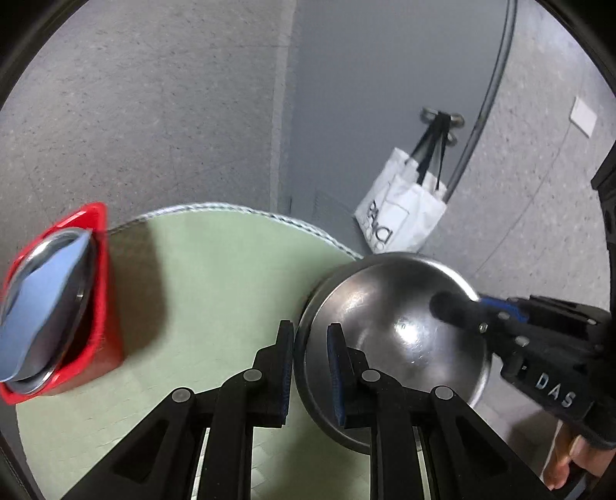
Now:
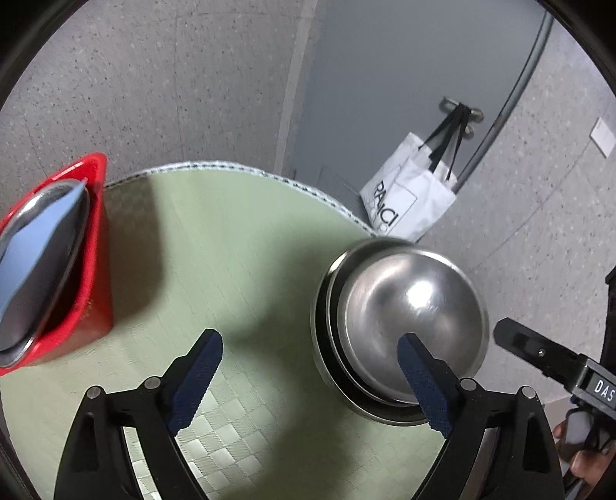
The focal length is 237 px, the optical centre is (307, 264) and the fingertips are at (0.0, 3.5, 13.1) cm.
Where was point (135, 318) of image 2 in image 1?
[144, 351]
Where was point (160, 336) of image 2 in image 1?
[168, 366]
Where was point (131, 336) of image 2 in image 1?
[141, 367]
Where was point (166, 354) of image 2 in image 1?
[176, 382]
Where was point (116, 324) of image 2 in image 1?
[127, 357]
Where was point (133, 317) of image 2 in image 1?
[141, 351]
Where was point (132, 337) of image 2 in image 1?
[142, 368]
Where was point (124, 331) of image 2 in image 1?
[134, 363]
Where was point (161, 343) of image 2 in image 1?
[170, 373]
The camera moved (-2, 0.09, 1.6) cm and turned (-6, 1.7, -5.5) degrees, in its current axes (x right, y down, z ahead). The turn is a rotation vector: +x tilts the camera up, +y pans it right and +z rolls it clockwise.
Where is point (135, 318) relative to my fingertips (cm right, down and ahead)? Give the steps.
Same point in image 1: (144, 351)
Lens distortion: too large to triangulate
Depth by eye ≈ 14.6 cm
Right of the camera ≈ -13.5 cm
Down from the camera ≈ 4.2 cm
Offset = (right, down, depth) − fingertips = (-13.5, 4.2, 14.6) − (0.0, 3.5, 13.1) = (-13.5, 0.7, 1.5) cm
Between the fingers? no
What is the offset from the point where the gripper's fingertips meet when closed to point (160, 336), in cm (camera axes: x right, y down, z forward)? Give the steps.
Same point in image 1: (168, 366)
Lens distortion: too large to triangulate
Depth by eye ≈ 14.5 cm
Right of the camera ≈ -10.9 cm
Down from the camera ≈ 5.3 cm
Offset = (right, down, depth) − fingertips = (-10.9, 5.3, 14.5) − (0.0, 3.5, 13.1) = (-10.9, 1.8, 1.4) cm
Between the fingers? no
